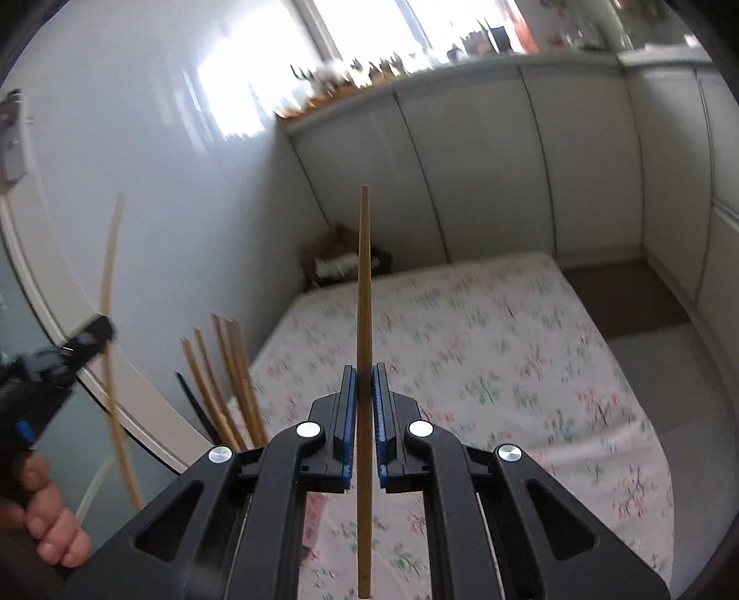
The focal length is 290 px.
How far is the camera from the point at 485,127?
2.200 feet

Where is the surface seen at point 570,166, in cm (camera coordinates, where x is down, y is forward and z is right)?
(-43.6, 63.6, 64.1)

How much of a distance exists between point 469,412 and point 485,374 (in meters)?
0.059

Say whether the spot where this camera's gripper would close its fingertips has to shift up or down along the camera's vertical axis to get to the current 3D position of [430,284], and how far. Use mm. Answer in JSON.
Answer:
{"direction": "up", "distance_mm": 78}

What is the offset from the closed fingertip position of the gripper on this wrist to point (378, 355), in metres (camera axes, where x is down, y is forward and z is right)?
(0.039, 0.307, 0.020)

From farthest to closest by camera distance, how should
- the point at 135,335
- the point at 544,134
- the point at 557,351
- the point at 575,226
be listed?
1. the point at 575,226
2. the point at 544,134
3. the point at 135,335
4. the point at 557,351

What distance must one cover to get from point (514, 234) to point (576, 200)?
25.9cm

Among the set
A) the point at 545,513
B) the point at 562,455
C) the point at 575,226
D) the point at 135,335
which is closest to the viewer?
the point at 545,513

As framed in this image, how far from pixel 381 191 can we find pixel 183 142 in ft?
2.086

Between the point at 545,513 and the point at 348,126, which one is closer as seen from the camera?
the point at 545,513

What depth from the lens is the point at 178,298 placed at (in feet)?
1.618

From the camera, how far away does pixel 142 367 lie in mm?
397

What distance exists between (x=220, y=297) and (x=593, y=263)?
119.3 centimetres

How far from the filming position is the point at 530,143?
0.649 metres

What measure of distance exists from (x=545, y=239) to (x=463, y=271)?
21.18 inches

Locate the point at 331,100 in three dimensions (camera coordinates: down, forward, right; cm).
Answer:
(-66.0, 73.8, -10.5)

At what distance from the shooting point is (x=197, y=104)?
0.505 meters

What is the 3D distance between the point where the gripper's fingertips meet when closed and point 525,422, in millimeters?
233

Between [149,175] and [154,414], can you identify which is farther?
[149,175]

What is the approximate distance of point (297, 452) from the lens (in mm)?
68

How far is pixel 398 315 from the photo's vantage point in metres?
0.497

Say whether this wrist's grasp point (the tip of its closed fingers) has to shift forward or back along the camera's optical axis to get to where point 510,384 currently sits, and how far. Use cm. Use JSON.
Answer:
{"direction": "forward", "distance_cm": 17.4}

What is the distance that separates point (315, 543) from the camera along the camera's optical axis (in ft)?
0.708

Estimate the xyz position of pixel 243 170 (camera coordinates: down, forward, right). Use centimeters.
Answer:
(-37.6, 67.1, -33.5)

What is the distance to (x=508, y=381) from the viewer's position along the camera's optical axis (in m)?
0.307

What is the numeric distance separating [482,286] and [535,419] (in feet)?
0.886

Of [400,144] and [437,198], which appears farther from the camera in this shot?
[437,198]
